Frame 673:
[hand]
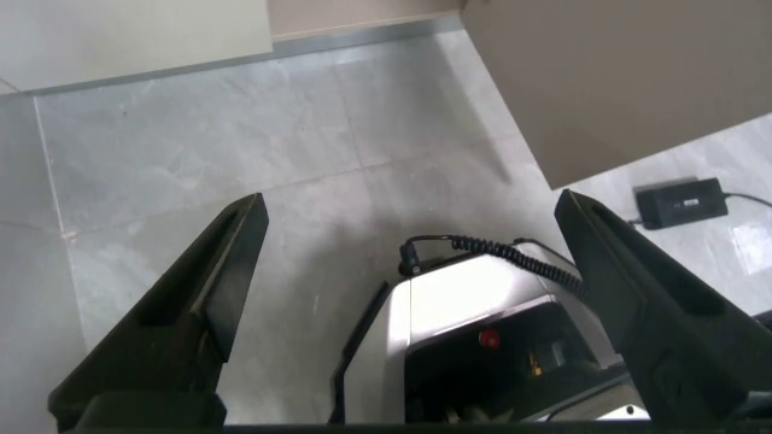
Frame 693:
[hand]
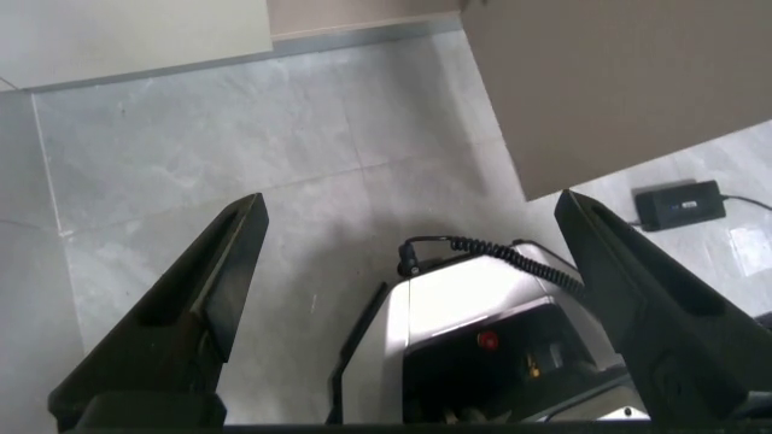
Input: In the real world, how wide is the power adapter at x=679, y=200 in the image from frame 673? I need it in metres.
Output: Roughly 0.089 metres.
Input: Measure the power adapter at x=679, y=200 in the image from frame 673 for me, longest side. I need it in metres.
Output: Roughly 0.209 metres.
